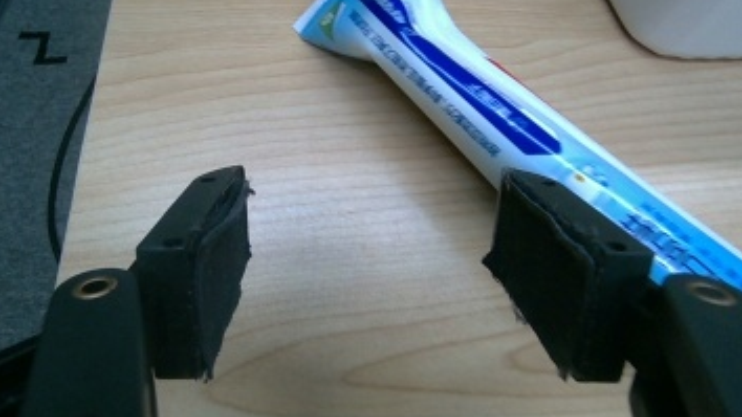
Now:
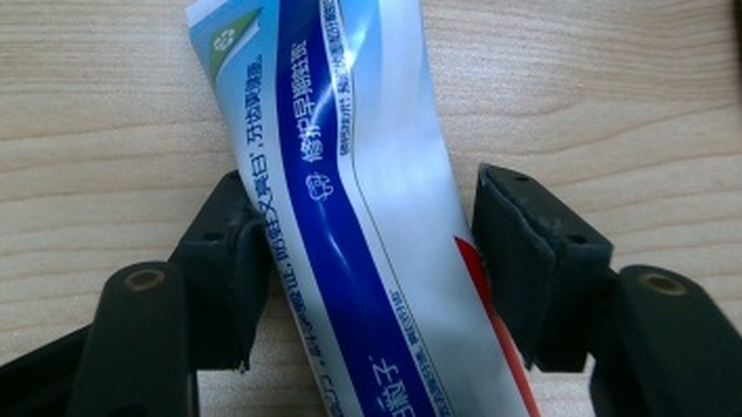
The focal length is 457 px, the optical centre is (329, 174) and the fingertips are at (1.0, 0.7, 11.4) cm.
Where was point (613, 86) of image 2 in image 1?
[551, 33]
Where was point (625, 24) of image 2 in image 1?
[549, 6]
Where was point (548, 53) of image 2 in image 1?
[511, 20]
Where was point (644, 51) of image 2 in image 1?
[563, 17]
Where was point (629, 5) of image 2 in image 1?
out of view
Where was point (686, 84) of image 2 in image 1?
[591, 30]
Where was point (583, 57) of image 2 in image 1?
[531, 22]
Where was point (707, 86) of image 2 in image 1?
[602, 31]
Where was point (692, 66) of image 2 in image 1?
[591, 23]
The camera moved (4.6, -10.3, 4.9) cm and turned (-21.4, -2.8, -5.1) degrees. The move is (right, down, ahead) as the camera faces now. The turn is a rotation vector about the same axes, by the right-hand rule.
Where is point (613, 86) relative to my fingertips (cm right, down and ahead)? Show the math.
Same point in image 1: (551, 33)
Lens distortion: small
Without the rotation = (551, 33) rotated by (21.4, 2.8, 5.1) degrees = (655, -169)
Parallax in y = -169 - 86 = -255 px
Pixels from centre = -169 - 174 = -343 px
Depth = (focal length * move down - pixels from centre * move ahead) / parallax = (457 * (-10.3) - (-343) * 4.9) / (-255) = (-4707.1 - (-1680.7)) / (-255) = -3026.4 / (-255) = 11.9 cm
Right of the camera = (x - centre x) * depth / focal length = (613 - 329) * 11.9 / 457 = 7.4 cm
Down from the camera = (y - centre y) * depth / focal length = (86 - 174) * 11.9 / 457 = -2.3 cm
Offset = (right, down, depth) - fingertips = (7.4, -2.3, 11.9) - (1.0, 0.7, 11.4) = (6.4, -3.0, 0.5) cm
Between the fingers? no
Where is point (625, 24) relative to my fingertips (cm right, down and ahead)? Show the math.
Same point in image 1: (549, 6)
Lens distortion: small
Without the rotation = (549, 6) rotated by (21.4, 2.8, 5.1) degrees = (664, -211)
Parallax in y = -211 - 24 = -235 px
Pixels from centre = -211 - 174 = -385 px
Depth = (focal length * move down - pixels from centre * move ahead) / parallax = (457 * (-10.3) - (-385) * 4.9) / (-235) = (-4707.1 - (-1886.5)) / (-235) = -2820.6 / (-235) = 12.0 cm
Right of the camera = (x - centre x) * depth / focal length = (625 - 329) * 12.0 / 457 = 7.8 cm
Down from the camera = (y - centre y) * depth / focal length = (24 - 174) * 12.0 / 457 = -3.9 cm
Offset = (right, down, depth) - fingertips = (7.8, -3.9, 12.0) - (1.0, 0.7, 11.4) = (6.8, -4.6, 0.6) cm
Between the fingers? no
